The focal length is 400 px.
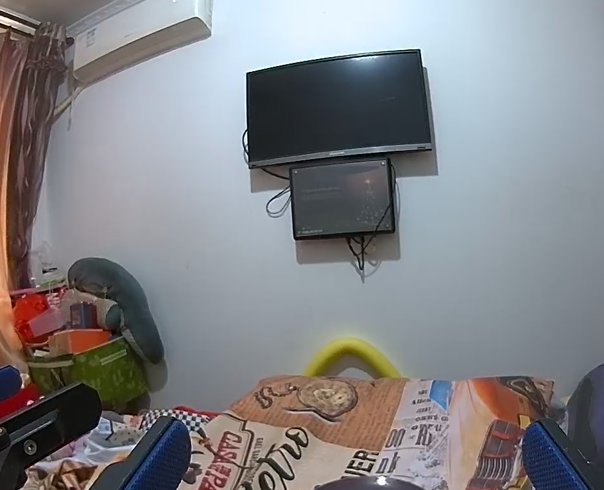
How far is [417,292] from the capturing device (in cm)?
147.9

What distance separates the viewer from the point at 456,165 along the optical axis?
4.719 feet

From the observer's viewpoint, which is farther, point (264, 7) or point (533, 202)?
point (264, 7)

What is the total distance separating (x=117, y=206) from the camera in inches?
72.29

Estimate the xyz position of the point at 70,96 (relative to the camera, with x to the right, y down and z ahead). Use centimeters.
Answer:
(-139.0, -93.5, 196.7)

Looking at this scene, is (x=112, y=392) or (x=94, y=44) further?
(x=94, y=44)

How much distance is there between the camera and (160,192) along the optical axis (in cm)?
177.2

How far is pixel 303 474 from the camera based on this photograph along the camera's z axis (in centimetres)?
55.6

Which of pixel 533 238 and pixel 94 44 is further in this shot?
pixel 94 44

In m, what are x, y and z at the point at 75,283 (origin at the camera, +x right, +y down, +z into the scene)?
(-1.124, 0.139, 1.732)

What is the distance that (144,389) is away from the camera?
173.5 cm

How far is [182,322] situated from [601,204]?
1.886 metres

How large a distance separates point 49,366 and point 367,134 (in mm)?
1612

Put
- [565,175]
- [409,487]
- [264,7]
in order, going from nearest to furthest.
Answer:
[409,487] → [565,175] → [264,7]

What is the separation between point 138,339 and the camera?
1655mm

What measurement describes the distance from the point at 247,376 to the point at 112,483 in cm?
167.0

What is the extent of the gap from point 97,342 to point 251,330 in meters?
0.697

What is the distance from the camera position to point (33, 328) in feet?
4.696

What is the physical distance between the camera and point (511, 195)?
138.2 cm

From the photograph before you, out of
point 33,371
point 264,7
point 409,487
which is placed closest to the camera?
point 409,487

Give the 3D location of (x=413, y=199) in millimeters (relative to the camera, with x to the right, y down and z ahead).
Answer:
(422, -181, 1482)

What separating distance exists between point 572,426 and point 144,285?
1968 millimetres

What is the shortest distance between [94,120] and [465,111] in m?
1.841
